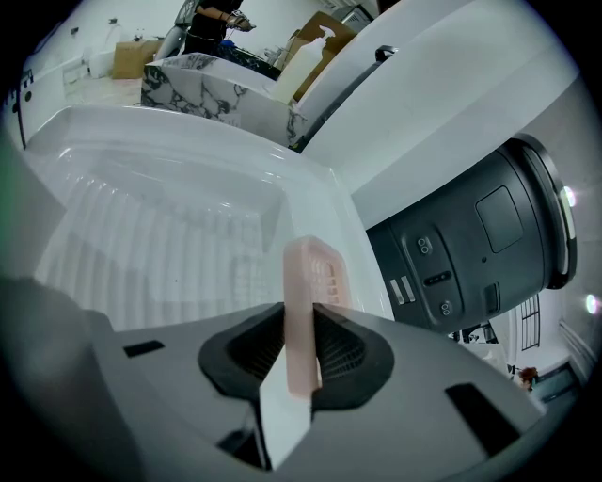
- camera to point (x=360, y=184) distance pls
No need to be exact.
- Roughly 9 in from the viewpoint.
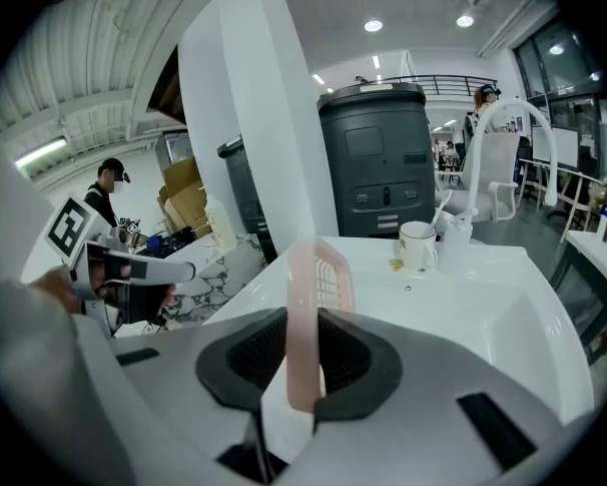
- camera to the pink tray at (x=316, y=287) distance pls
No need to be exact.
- Roughly 4 in from the viewpoint.
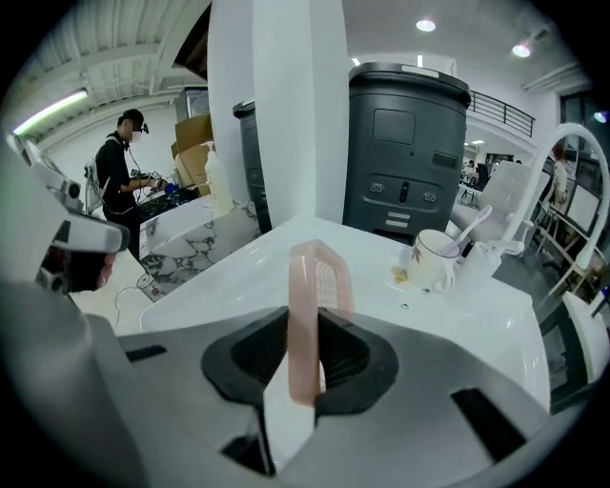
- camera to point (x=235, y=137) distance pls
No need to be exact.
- Roughly 34 in from the viewpoint.
